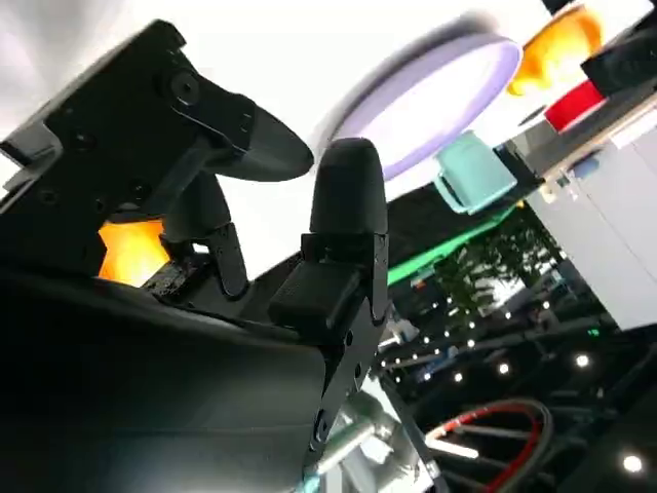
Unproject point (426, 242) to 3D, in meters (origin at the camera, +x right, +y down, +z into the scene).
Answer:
(0.249, -0.019, 1.032)

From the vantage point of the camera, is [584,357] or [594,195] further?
[584,357]

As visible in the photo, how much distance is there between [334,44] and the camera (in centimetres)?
21.9

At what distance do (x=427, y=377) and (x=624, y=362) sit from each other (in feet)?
7.297

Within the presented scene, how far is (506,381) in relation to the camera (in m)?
4.830

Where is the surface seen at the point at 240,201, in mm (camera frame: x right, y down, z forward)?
(-72, -39, 328)

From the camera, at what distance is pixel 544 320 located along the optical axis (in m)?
4.588

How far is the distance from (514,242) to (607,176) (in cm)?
175.5

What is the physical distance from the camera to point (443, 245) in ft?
3.520

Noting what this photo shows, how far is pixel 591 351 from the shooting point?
170.09 inches

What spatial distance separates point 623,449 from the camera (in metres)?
3.319

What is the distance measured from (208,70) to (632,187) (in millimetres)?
2548

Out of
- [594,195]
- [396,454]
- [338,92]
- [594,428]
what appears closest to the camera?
[338,92]

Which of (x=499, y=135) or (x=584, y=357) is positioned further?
(x=584, y=357)

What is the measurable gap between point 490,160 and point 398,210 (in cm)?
47.9

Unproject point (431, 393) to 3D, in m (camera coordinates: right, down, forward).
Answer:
(1.368, 1.922, 5.357)

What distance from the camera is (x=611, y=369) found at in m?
4.173

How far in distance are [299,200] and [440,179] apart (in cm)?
26.5

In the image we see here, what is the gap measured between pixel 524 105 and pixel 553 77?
0.240m

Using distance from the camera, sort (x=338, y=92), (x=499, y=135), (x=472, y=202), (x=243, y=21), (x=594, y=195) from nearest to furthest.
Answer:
(x=243, y=21) < (x=338, y=92) < (x=472, y=202) < (x=499, y=135) < (x=594, y=195)

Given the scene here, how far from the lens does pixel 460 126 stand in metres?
0.415

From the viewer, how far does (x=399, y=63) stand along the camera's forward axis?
0.268 m

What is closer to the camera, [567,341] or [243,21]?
[243,21]
